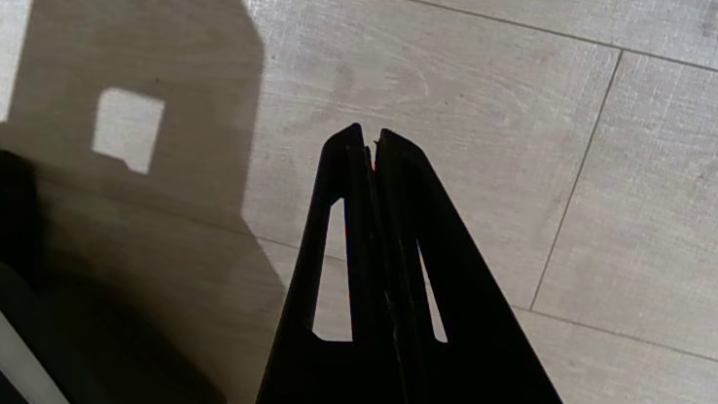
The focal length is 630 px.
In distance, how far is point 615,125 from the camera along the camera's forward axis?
432mm

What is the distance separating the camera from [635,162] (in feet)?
1.44

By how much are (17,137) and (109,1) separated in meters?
0.14

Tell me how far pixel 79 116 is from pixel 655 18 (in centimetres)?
41.6

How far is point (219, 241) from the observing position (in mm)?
492

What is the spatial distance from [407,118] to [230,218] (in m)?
0.16

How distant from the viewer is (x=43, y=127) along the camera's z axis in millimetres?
478

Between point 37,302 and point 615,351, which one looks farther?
point 615,351

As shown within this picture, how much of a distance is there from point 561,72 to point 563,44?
0.061 feet

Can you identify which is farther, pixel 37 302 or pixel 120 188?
pixel 120 188

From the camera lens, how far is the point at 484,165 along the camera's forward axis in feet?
1.48

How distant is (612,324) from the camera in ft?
1.56

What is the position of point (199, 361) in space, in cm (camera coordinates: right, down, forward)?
(-13.5, 13.4, 52.8)

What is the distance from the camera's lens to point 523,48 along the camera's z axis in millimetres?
422

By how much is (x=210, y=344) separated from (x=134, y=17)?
0.27 meters

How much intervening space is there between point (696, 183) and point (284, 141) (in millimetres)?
287

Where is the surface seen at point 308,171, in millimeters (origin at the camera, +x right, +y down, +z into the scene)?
(-38, -23, 467)

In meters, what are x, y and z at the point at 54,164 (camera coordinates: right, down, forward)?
(-0.244, -0.030, 0.487)

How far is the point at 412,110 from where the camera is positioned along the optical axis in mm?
445

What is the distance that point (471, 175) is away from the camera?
1.490 feet

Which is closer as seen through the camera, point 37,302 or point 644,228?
point 37,302
